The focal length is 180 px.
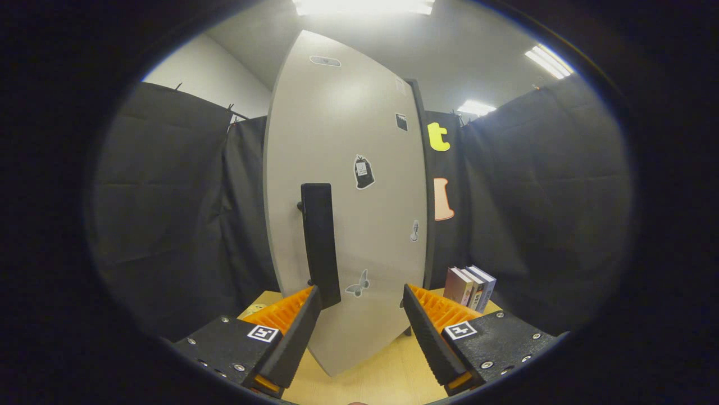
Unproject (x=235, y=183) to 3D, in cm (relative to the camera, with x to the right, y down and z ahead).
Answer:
(-79.5, -18.9, 92.4)

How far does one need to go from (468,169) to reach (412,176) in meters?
1.030

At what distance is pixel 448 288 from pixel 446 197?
2.279ft

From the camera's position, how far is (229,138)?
94.4 cm

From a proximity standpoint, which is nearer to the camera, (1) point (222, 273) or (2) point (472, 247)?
(1) point (222, 273)

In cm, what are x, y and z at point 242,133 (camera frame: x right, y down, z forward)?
(-85.3, -61.2, 97.7)

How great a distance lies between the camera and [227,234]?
2.829 ft

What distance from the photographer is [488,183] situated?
1.003 m

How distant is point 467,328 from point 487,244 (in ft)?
3.884

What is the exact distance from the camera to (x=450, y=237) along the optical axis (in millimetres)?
1094

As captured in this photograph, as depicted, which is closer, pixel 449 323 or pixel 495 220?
pixel 449 323

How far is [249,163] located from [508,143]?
5.361ft

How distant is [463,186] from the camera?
3.707 feet

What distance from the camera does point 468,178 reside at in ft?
3.694

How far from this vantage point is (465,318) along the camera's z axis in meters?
0.081

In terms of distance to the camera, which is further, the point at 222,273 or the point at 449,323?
the point at 222,273

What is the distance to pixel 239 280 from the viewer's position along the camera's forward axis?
84.8cm
